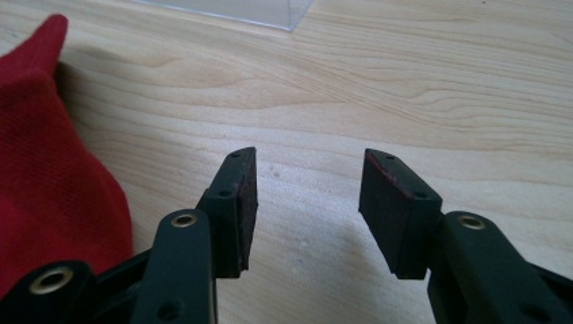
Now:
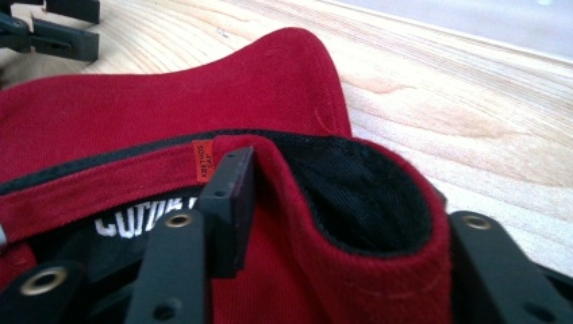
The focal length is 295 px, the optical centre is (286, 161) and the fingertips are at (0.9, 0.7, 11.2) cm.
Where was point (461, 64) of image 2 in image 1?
[217, 37]
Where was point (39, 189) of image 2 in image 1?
out of view
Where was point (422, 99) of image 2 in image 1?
[185, 66]
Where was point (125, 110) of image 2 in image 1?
out of view
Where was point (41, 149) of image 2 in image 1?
out of view
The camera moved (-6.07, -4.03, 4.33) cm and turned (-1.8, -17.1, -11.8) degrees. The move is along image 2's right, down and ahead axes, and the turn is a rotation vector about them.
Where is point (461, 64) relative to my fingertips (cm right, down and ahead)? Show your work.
Match in image 1: (217, 37)
Lens distortion: small
Without the rotation = (217, 37) rotated by (1.8, 17.1, 11.8) degrees = (333, 25)
Shift in x = 333 - 461 = -128 px
Pixels from centre = 333 - 286 = 47 px
Depth = (focal length · move right - pixels from centre · move ahead) / shift = (295 · (-6.07) - 47 · 4.33) / (-128) = (-1790.65 - 203.51) / (-128) = -1994.16 / (-128) = 15.6 cm
Right of the camera = (x - centre x) · depth / focal length = (461 - 286) · 15.6 / 295 = 9.3 cm
Down from the camera = (y - centre y) · depth / focal length = (64 - 161) · 15.6 / 295 = -5.1 cm
Offset = (right, down, depth) - fingertips = (9.3, -5.1, 15.6) - (0.9, 0.7, 11.2) = (8.4, -5.8, 4.4) cm
If I closed now, would that point be between the fingertips? no
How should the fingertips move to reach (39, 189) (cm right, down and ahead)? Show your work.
Match in image 1: out of view, so can't triangulate
Depth by eye ≈ 10.1 cm
Right of the camera = (x - centre x) · depth / focal length = (39 - 286) · 10.1 / 295 = -8.5 cm
Down from the camera = (y - centre y) · depth / focal length = (189 - 161) · 10.1 / 295 = 1.0 cm
Offset = (right, down, depth) - fingertips = (-8.5, 1.0, 10.1) - (0.9, 0.7, 11.2) = (-9.4, 0.3, -1.1) cm
If I closed now, would that point be between the fingertips? no
